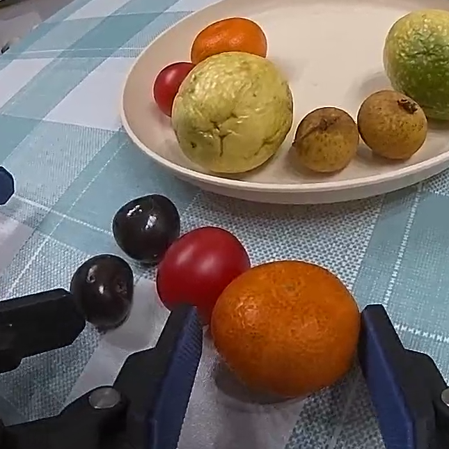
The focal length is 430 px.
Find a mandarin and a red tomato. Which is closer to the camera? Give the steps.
Mandarin: pixel (285, 323), depth: about 10.5 cm
Red tomato: pixel (205, 260), depth: about 13.6 cm
Depths: 10.5 < 13.6
Answer: mandarin
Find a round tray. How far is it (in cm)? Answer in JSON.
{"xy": [324, 28], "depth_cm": 27.1}
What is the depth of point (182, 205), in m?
0.192
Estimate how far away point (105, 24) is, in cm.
37.2
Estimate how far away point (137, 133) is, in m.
0.196
